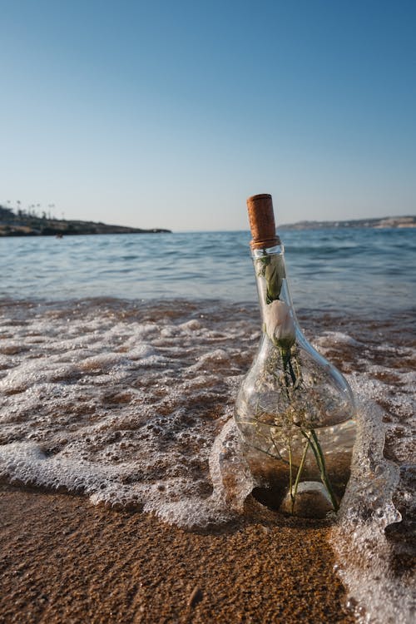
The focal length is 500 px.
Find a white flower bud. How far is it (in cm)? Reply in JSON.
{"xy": [279, 324], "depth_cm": 40.7}
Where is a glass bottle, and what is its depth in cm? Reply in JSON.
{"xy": [292, 394], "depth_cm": 40.2}
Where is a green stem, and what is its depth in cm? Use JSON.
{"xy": [322, 466], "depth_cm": 39.5}
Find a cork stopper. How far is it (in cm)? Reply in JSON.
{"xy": [262, 221], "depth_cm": 39.2}
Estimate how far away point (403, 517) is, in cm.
44.1
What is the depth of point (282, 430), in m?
0.402
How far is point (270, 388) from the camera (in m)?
0.411
